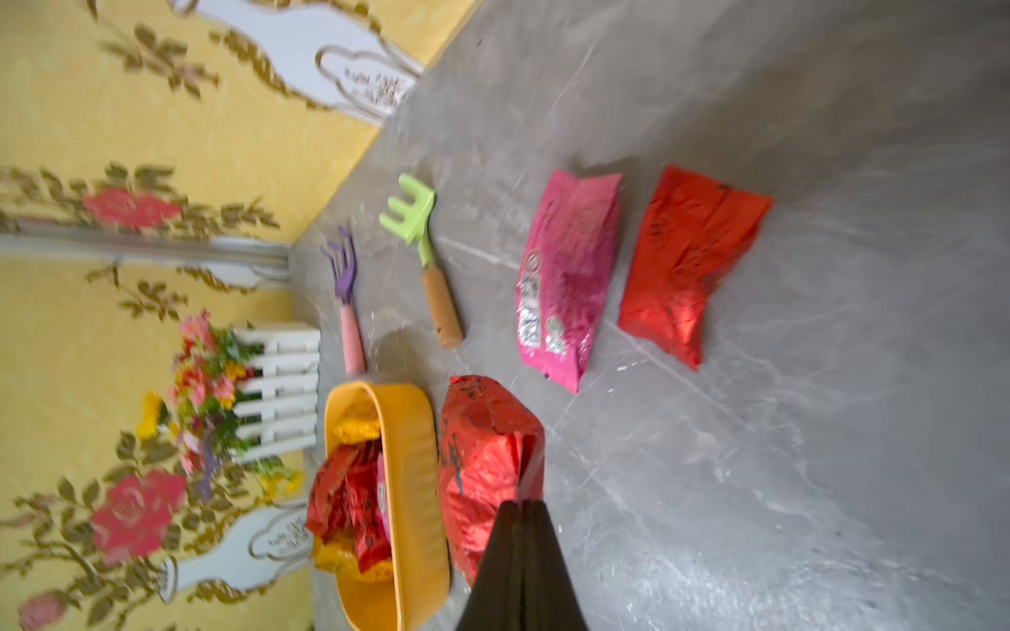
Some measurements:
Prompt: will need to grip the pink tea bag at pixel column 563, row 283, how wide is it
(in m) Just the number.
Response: 0.061

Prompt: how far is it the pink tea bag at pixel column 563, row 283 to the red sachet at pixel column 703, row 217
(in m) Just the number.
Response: 0.085

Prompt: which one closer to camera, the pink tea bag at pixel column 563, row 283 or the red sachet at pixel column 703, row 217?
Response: red sachet

